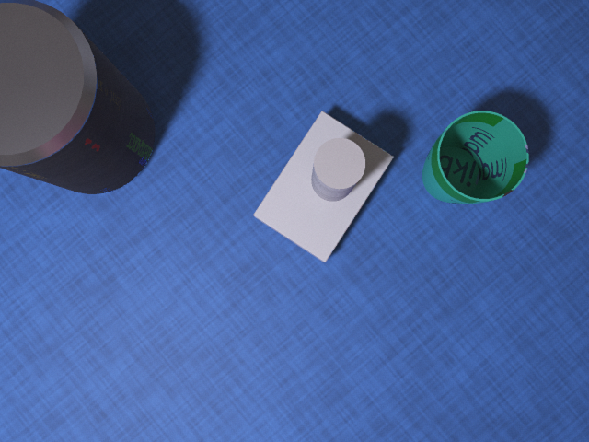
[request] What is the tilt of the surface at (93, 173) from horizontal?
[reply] ~90°
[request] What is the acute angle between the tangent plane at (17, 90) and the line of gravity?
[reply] ~90°
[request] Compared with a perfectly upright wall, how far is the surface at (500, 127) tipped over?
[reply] ~2°
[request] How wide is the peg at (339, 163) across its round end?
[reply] ~0.025 m
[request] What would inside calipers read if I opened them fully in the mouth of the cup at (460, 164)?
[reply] ~0.043 m
